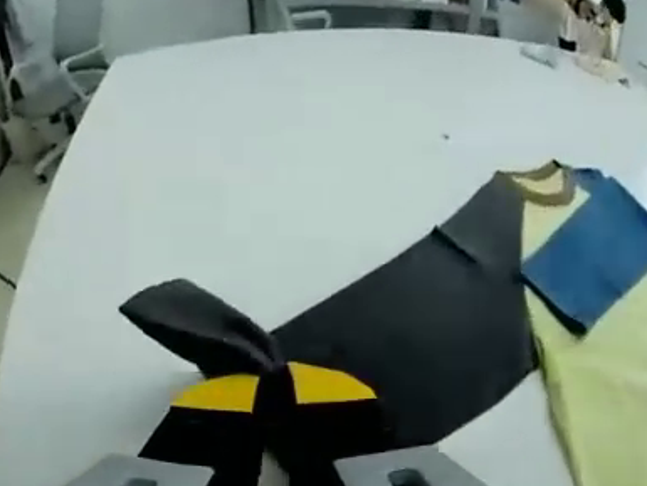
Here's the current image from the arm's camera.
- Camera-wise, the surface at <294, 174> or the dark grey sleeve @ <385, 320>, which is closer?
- the dark grey sleeve @ <385, 320>
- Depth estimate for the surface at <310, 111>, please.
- 45.1 centimeters
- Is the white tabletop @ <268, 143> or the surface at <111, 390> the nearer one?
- the surface at <111, 390>
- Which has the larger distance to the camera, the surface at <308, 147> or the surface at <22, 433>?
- the surface at <308, 147>
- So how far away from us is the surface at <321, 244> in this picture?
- 28.5 centimeters
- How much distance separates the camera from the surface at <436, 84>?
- 56.3 centimeters
